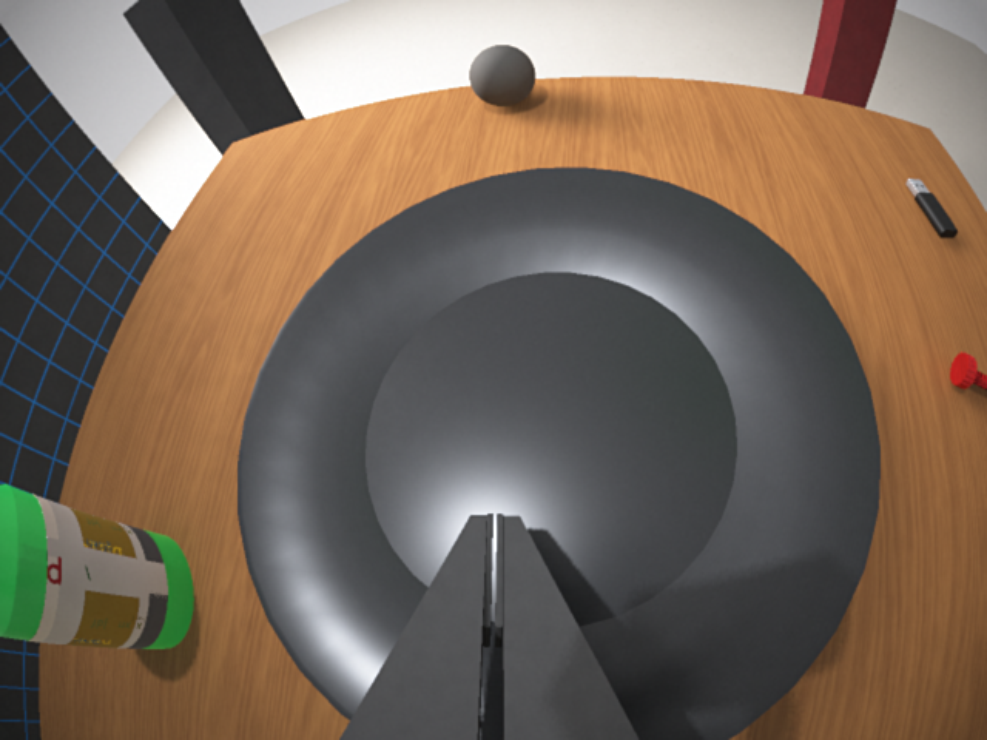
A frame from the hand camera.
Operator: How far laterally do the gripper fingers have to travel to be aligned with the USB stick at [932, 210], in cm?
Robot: right: 23.4 centimeters
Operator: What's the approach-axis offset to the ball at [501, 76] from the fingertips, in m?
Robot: 0.164 meters
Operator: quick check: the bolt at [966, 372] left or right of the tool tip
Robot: right
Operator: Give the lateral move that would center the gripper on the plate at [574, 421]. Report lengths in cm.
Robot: right: 2.5 centimeters
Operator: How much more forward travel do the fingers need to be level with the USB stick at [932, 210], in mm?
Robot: 78 millimeters
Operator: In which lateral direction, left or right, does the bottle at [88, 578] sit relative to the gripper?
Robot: left
